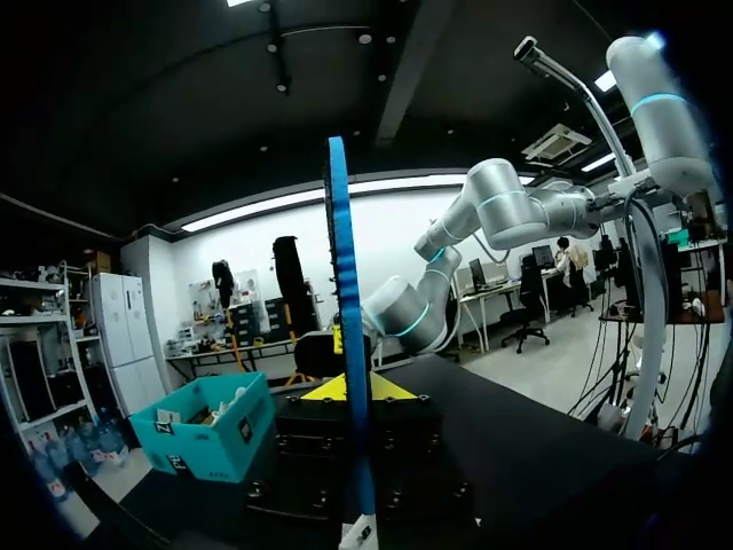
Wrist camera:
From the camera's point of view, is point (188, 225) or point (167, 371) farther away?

Probably point (188, 225).

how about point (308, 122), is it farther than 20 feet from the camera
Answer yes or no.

No

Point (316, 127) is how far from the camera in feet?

8.7 feet from the camera.

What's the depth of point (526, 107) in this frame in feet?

The camera is 7.4 feet from point (526, 107).

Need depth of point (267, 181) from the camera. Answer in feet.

The depth is 9.5 feet.

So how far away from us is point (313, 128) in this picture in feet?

Roughly 8.7 feet.

